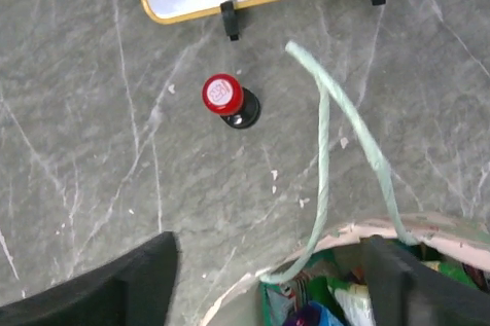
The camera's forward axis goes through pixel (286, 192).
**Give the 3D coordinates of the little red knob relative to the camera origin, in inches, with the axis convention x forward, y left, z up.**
(13.9, 1.9, 3.1)

